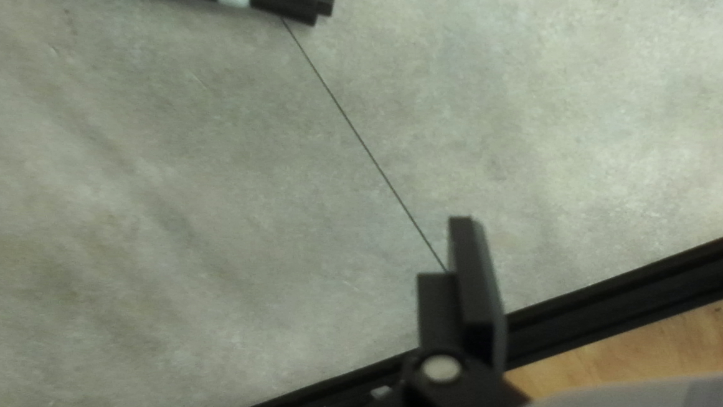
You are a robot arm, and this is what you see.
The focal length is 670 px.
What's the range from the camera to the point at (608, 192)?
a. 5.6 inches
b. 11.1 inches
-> b
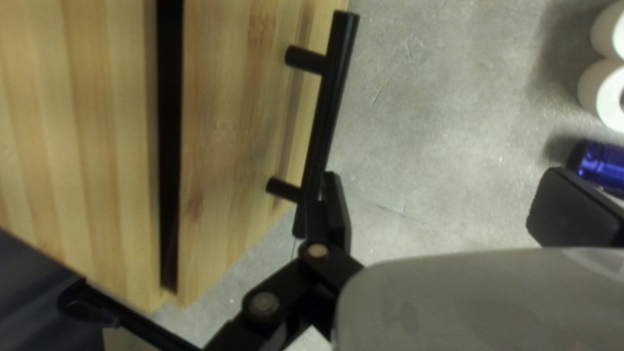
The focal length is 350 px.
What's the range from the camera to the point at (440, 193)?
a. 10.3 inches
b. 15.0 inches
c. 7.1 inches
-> a
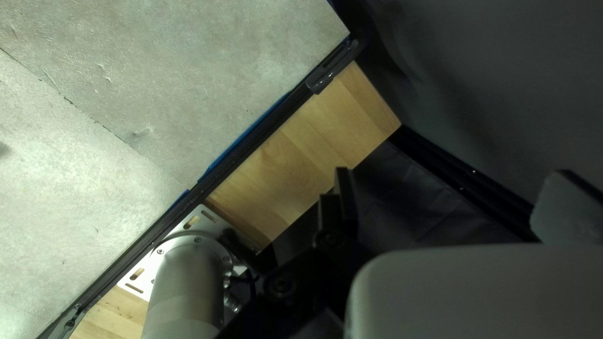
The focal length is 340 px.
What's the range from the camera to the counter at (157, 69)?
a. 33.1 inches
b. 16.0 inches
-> b
